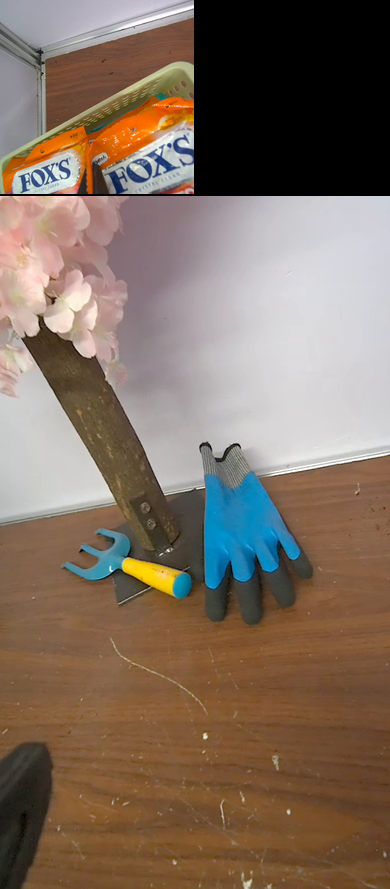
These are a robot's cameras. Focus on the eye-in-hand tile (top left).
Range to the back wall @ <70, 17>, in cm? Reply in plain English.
The camera is separated from the back wall @ <70, 17> by 22.3cm.
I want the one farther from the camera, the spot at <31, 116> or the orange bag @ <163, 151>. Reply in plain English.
Comparing the orange bag @ <163, 151> and the spot at <31, 116>, the more distant object is the spot at <31, 116>.
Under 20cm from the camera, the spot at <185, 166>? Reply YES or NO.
YES
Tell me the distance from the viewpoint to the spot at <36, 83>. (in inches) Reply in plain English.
The distance between the lens and the spot at <36, 83> is 11.9in.
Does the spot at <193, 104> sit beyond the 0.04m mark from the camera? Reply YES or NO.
YES
